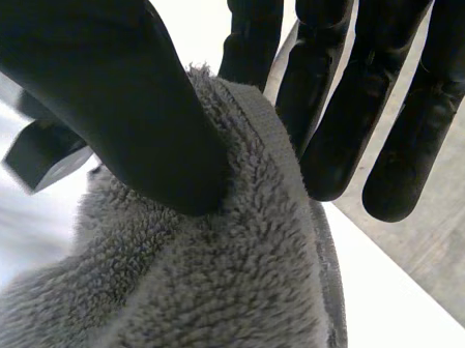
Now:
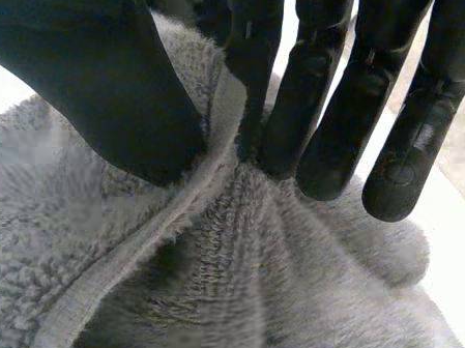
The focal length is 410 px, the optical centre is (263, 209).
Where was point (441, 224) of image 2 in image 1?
[351, 266]
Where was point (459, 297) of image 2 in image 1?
[370, 327]
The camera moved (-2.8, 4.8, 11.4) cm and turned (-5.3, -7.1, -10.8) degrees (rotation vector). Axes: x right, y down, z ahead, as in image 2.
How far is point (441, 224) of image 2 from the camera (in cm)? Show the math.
Match in image 1: (351, 266)
Lens distortion: small
With the camera's turn undone = (351, 266) rotated by (5.3, 7.1, 10.8) degrees = (395, 250)
Disparity in x = 395 - 441 = -46 px
Pixels from centre = 395 - 263 = 132 px
Depth = (focal length × move right - pixels from centre × move ahead) / disparity = (410 × (-2.8) - 132 × 11.4) / (-46) = (-1148 - 1504.8) / (-46) = -2652.8 / (-46) = 57.7 cm
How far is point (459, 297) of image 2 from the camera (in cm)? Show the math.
Match in image 1: (370, 327)
Lens distortion: small
With the camera's turn undone = (370, 327) rotated by (5.3, 7.1, 10.8) degrees = (401, 313)
Disparity in x = 401 - 459 = -58 px
Pixels from centre = 401 - 263 = 138 px
Depth = (focal length × move right - pixels from centre × move ahead) / disparity = (410 × (-2.8) - 138 × 11.4) / (-58) = (-1148 - 1573.2) / (-58) = -2721.2 / (-58) = 46.9 cm
